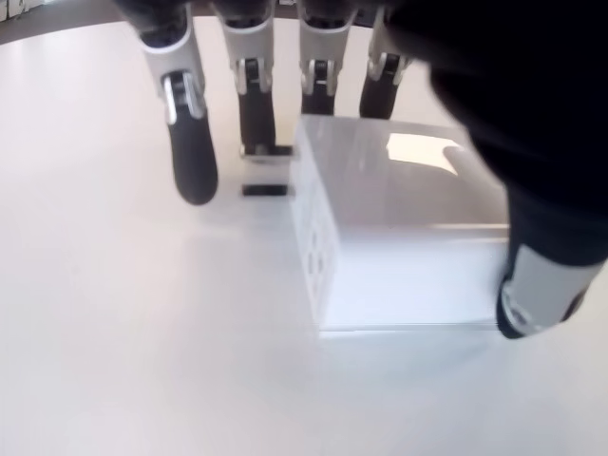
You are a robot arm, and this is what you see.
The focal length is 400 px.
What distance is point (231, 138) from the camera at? 0.147 m
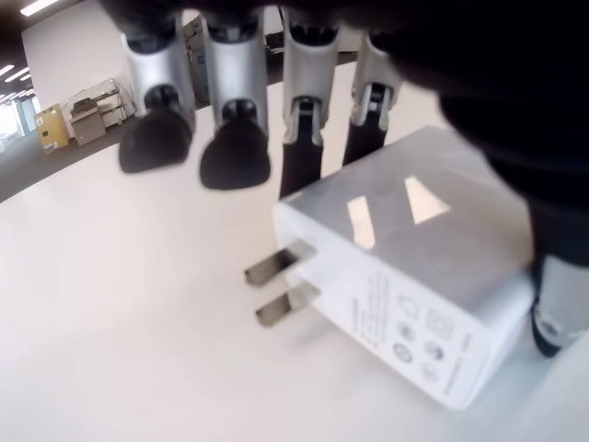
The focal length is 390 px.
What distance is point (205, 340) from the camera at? 0.109 m
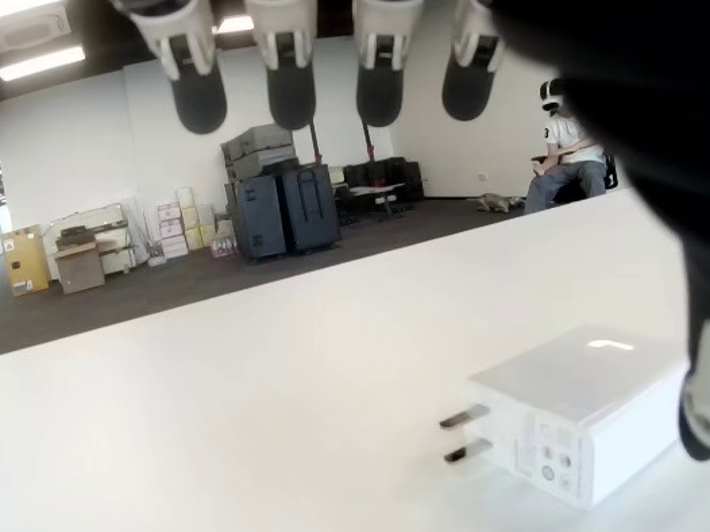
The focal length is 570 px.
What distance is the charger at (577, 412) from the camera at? 0.138 m
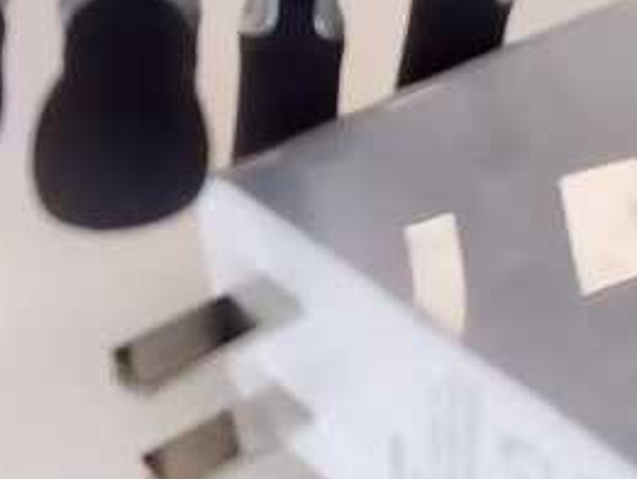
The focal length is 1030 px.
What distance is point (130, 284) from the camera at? 0.139 m
